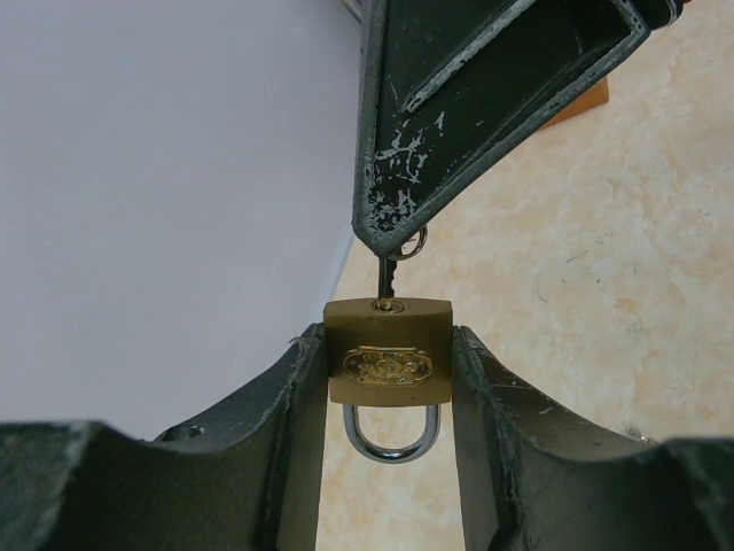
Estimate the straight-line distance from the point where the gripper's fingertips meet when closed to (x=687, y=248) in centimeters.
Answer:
39.4

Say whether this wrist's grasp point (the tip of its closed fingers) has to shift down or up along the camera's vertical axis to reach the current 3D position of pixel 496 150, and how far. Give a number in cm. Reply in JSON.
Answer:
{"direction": "up", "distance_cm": 5.0}

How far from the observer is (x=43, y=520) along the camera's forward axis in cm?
3.1

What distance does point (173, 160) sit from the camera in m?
0.636

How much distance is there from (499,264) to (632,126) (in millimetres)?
207

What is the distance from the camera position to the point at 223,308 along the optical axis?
2.215 feet

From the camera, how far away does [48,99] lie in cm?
54.5

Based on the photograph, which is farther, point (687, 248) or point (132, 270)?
point (132, 270)

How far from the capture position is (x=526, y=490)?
0.060m

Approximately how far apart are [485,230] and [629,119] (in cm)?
19.9

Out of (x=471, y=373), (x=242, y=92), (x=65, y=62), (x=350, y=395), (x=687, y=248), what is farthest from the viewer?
(x=242, y=92)

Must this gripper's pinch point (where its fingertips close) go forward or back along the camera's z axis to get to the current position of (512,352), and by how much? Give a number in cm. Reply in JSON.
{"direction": "forward", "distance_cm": 35.1}

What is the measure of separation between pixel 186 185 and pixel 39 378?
27.4 cm

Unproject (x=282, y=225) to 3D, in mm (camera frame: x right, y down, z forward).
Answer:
(-124, -74, 744)

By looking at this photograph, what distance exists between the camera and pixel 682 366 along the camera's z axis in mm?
386

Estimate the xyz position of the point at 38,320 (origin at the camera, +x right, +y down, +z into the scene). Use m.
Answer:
(-0.345, 0.048, 0.533)

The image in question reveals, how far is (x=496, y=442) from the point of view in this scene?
7.8cm

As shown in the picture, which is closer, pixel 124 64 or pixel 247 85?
pixel 124 64

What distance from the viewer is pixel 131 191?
601 mm

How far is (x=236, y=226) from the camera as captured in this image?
0.693 meters

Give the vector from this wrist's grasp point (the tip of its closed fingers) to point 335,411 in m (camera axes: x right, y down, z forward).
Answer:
(-0.047, 0.155, 0.490)

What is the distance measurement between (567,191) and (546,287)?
121mm

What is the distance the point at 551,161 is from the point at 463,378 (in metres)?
0.538

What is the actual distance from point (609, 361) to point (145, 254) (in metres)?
0.525

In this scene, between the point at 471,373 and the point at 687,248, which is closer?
the point at 471,373

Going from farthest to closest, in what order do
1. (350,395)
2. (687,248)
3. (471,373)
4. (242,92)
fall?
(242,92), (687,248), (350,395), (471,373)

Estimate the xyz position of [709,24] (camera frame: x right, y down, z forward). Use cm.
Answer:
(37.3, -27.3, 51.5)
